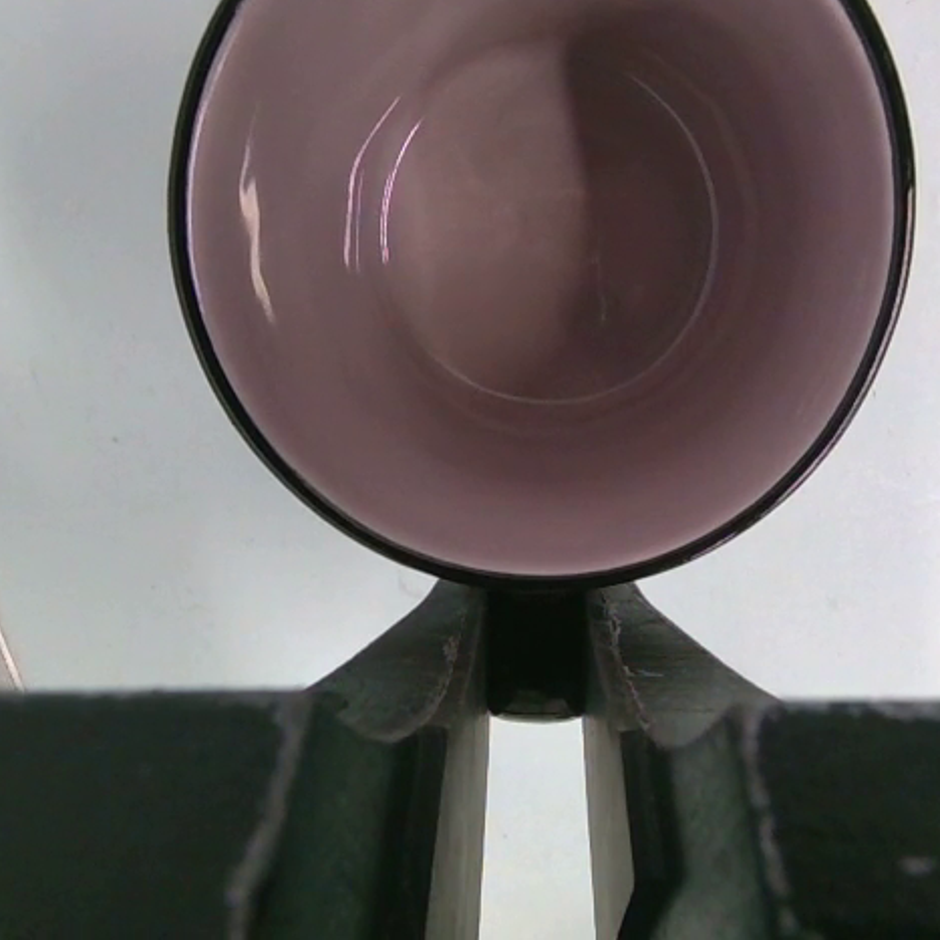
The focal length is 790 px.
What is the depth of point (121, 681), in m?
0.224
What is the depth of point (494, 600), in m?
0.114
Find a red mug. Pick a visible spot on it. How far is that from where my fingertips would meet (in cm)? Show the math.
Where the fingertips would meet: pixel (542, 557), depth ≈ 14.9 cm
Red mug: pixel (542, 250), depth ≈ 14.7 cm
Ahead = object depth − fingertip depth = 14.7 − 14.9 = -0.2 cm
Right of the fingertips ≈ 0.0 cm
Down from the fingertips ≈ -5.7 cm
Distance = √(ahead² + right² + down²) = √((-0.2)² + 0.0² + (-5.7)²) = 5.7 cm
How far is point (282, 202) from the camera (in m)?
0.117
